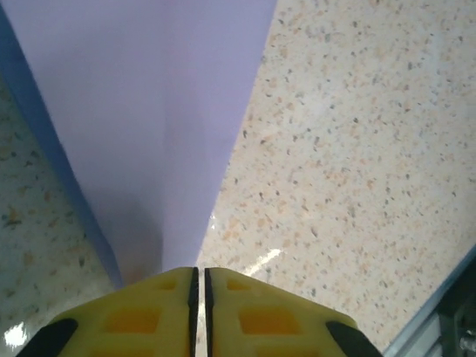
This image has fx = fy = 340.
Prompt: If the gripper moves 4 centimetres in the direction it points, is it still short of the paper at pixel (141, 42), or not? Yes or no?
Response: No

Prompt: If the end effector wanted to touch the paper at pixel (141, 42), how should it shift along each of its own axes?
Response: Using the gripper's own axes, the move from the fingertips to the paper at pixel (141, 42) is 0.6 inches left, 2.4 inches up and 1.0 inches forward.

